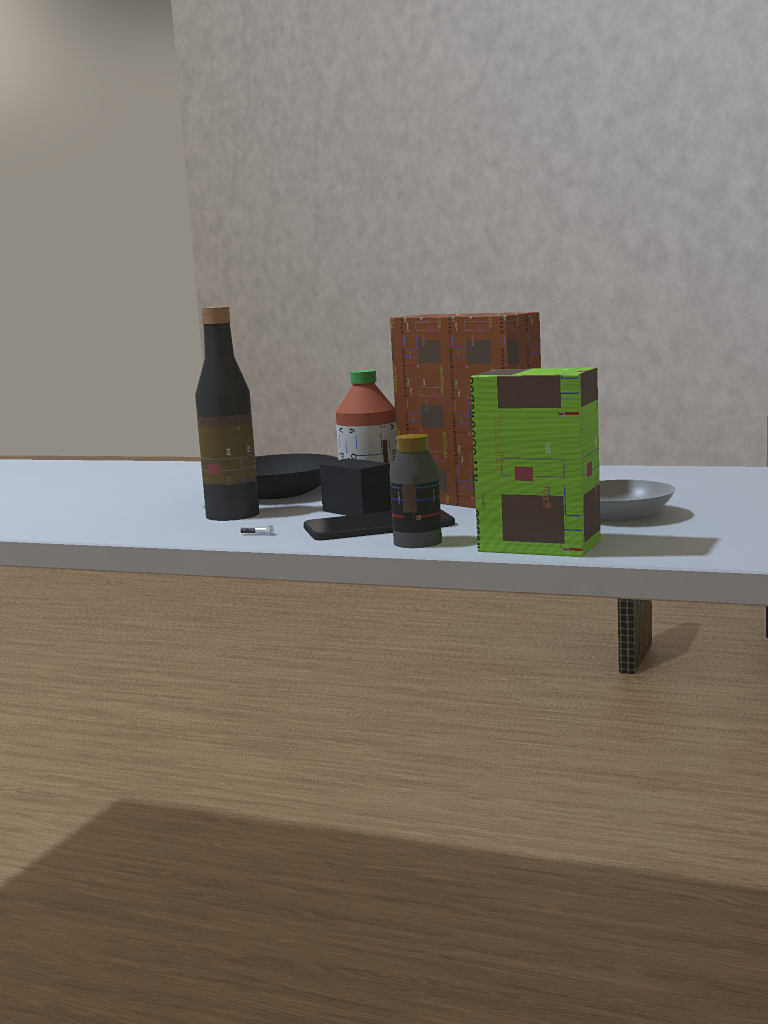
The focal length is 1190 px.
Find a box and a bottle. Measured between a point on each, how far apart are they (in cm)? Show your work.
Box: at (355, 486), depth ≈ 127.6 cm
Bottle: at (415, 494), depth ≈ 111.8 cm
Offset across the image ≈ 6.1 cm
Depth offset = 127.6 − 111.8 = 15.8 cm
Distance = √(offset across the image² + depth offset²) = √(6.1² + 15.8²) = 16.9 cm
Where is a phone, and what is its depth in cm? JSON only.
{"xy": [358, 525], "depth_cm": 120.5}
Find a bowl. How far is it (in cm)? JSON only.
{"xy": [629, 492], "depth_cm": 125.6}
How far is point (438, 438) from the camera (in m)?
1.31
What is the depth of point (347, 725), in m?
2.58
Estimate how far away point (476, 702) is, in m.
2.67
